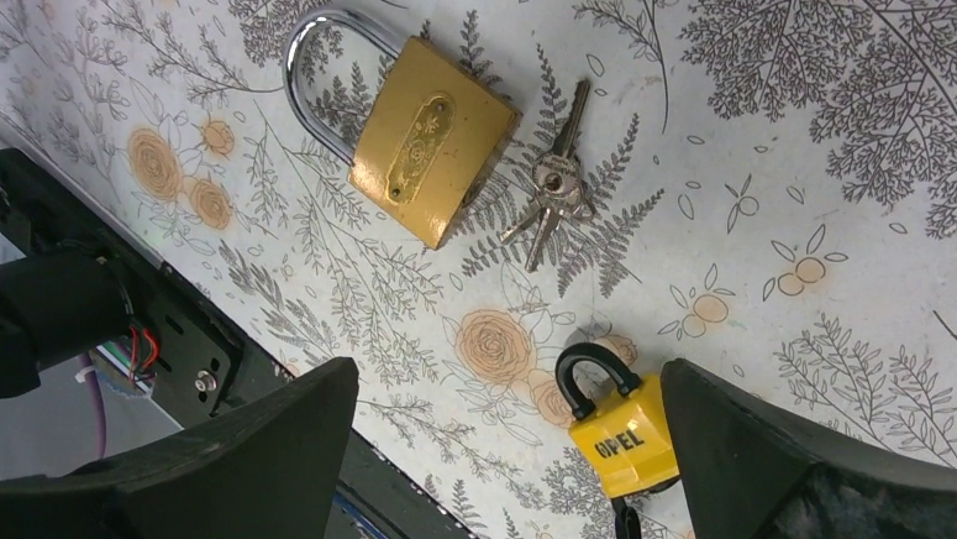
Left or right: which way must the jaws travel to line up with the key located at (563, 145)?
Right
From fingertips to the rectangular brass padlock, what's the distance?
10.3 cm
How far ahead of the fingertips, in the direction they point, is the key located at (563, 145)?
9.1 cm
